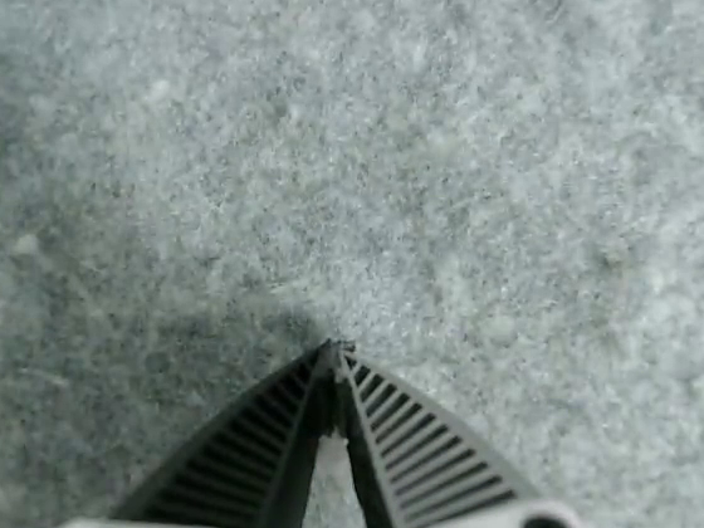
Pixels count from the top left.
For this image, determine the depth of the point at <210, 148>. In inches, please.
That's 6.0in.
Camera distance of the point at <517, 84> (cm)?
I'd estimate 14.9cm.
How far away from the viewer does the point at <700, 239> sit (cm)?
The camera is 14.4cm from the point at <700, 239>.
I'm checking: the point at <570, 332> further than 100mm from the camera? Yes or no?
yes
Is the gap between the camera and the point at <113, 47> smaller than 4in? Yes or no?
no
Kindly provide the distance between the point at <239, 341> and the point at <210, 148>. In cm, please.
The distance is about 5.1cm.
